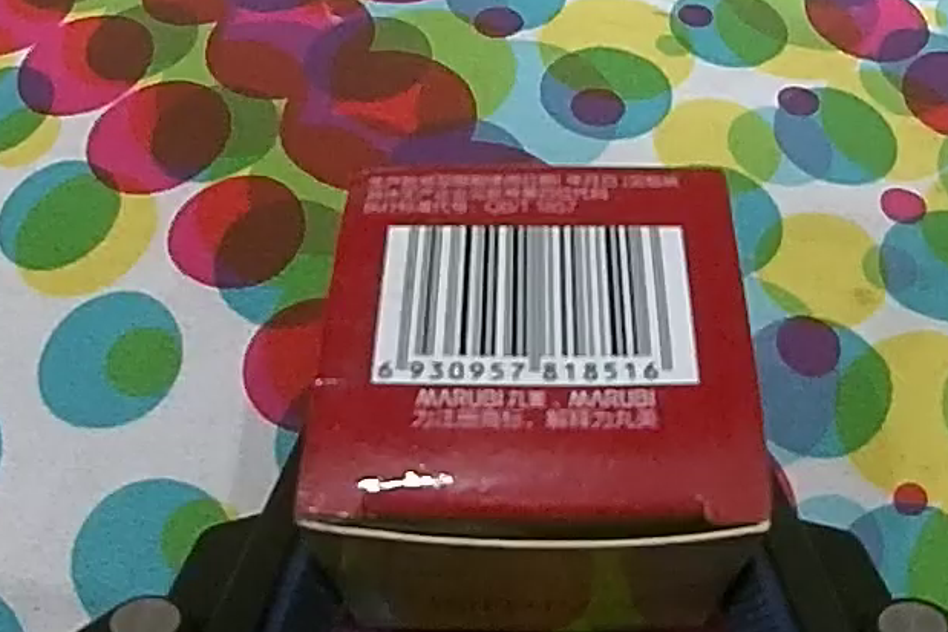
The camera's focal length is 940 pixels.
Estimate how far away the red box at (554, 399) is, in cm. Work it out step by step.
Actual size ≈ 4.3 cm
Endpoints: (308, 399), (758, 399)
Size in pixels = 758 − 308 = 450 px
Depth = focal length × actual size / size in pixels = 940 × 4.3 / 450 = 9.0 cm
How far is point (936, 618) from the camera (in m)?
0.074
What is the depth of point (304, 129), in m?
0.170
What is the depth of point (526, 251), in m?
0.099
